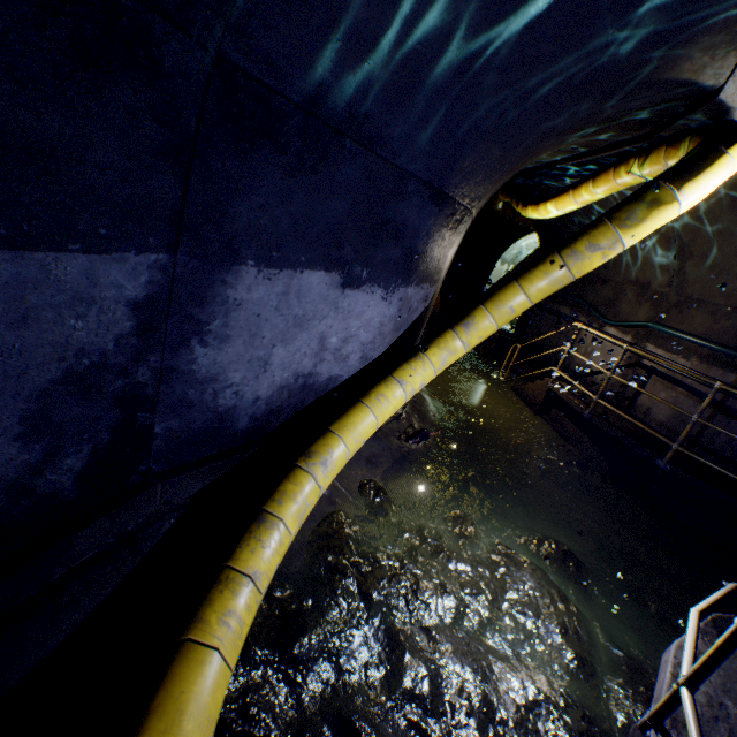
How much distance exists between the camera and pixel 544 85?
304cm

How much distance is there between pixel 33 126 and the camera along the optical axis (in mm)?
1273

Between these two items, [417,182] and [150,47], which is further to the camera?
[417,182]

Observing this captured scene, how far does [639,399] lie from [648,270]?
2.55 meters

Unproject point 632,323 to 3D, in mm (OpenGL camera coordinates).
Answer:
(5278, 908, -7359)

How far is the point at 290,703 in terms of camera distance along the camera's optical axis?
6.75 feet

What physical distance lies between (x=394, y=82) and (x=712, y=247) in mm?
6295

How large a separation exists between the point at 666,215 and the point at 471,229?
40.8 ft

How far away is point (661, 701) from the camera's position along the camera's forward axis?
5.77 feet

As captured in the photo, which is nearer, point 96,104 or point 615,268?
point 96,104

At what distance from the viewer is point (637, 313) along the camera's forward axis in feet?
24.5

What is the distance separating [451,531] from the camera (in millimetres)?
3744

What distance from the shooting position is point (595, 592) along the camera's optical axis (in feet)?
11.8

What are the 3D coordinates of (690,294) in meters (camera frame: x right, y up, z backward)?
(5.58, 1.29, -6.39)

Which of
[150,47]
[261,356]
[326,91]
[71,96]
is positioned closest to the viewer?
[71,96]

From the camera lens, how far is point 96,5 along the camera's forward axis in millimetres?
1252

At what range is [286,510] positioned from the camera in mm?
2688

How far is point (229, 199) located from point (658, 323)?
7932mm

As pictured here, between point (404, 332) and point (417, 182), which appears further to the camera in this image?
point (404, 332)

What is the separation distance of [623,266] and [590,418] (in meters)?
3.89

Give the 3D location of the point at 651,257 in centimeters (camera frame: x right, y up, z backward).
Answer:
(547, 215, -713)

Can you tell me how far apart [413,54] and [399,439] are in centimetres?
383

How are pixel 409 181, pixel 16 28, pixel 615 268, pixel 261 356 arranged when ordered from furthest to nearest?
pixel 615 268 > pixel 409 181 > pixel 261 356 > pixel 16 28
